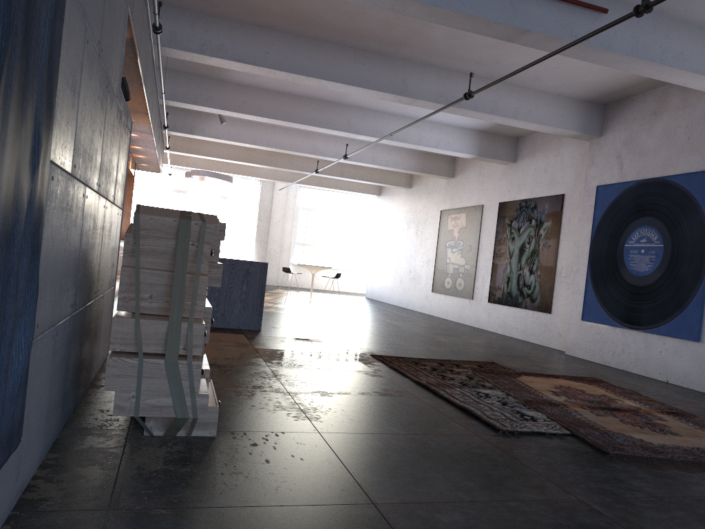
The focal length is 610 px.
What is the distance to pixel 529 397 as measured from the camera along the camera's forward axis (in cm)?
554

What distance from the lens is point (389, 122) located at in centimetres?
1147

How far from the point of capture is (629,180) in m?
8.84

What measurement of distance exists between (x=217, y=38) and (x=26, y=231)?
256 inches

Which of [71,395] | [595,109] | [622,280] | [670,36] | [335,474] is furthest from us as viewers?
[595,109]

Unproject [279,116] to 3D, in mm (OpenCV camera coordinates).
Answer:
(-1753, -2871, 10825)

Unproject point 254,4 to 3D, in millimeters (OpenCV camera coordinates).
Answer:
(-1457, -3203, 7146)

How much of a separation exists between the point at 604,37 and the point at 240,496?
5.58 meters

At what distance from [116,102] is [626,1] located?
4.93 m

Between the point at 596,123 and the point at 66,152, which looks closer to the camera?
the point at 66,152

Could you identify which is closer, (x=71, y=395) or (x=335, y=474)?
(x=335, y=474)

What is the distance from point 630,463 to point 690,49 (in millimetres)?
4729

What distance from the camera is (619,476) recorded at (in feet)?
11.7

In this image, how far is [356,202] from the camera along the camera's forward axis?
77.0ft

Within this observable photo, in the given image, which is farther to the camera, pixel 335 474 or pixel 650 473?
pixel 650 473

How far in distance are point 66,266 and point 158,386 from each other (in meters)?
0.75

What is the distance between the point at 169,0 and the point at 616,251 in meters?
6.87

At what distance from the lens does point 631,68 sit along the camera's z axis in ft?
21.4

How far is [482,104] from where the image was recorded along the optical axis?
350 inches

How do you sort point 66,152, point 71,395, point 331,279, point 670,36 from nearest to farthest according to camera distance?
1. point 66,152
2. point 71,395
3. point 670,36
4. point 331,279

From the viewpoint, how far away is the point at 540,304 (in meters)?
11.0

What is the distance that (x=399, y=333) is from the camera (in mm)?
10201

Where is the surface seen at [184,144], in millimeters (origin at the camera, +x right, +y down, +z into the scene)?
(-5047, -3465, 15826)
